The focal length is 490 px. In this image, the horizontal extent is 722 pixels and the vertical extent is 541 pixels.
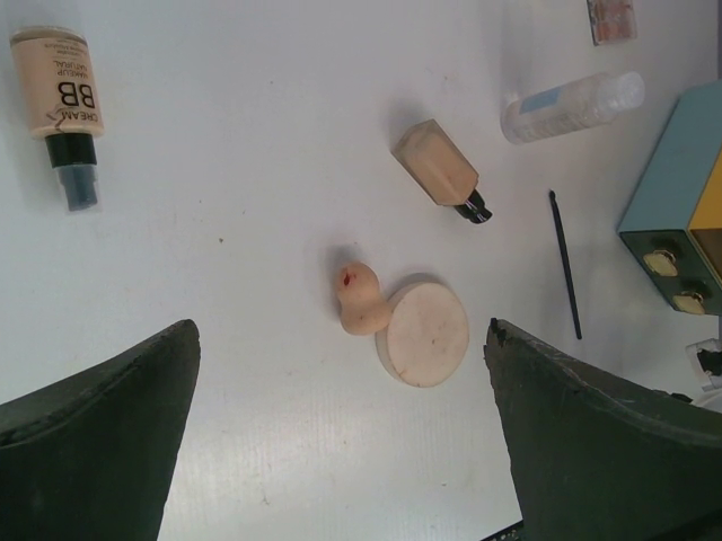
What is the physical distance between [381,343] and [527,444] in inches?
10.77

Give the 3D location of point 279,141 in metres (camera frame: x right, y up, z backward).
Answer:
(-0.059, 0.092, -0.344)

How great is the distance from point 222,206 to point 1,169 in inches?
4.89

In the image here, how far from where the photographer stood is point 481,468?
1.510 ft

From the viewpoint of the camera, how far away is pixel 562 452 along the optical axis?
0.10 meters

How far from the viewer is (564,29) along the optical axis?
19.83 inches

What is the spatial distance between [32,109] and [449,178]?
28.1cm

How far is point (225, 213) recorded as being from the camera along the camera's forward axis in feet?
1.07

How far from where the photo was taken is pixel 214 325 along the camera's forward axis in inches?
12.74

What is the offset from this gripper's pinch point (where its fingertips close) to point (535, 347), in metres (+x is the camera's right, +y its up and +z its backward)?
(0.047, 0.000, 0.034)

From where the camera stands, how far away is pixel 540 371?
0.11 m

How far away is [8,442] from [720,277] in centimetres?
62.2

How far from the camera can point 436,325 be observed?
0.41 m

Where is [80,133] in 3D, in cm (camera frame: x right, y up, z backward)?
(-15.1, 7.4, -25.5)

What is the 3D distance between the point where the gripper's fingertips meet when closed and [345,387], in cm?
24.1

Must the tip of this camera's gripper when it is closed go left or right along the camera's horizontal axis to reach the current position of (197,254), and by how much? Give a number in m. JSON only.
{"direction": "left", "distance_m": 0.102}

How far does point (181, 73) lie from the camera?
1.009 ft

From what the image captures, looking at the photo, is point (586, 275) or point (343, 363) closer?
point (343, 363)

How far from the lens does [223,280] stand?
12.85 inches

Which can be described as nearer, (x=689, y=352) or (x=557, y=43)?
(x=689, y=352)

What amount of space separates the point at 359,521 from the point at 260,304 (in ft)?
0.65

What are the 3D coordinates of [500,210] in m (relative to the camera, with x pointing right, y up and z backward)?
(0.131, 0.057, -0.462)

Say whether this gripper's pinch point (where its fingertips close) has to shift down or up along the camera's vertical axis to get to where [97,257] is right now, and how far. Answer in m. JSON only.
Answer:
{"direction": "up", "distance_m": 0.026}

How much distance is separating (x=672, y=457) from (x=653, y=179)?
0.59 metres

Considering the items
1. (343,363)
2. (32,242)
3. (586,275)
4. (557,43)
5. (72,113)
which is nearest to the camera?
(72,113)

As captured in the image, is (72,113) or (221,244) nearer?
(72,113)

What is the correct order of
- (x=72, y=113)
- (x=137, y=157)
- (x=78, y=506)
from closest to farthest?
(x=78, y=506), (x=72, y=113), (x=137, y=157)
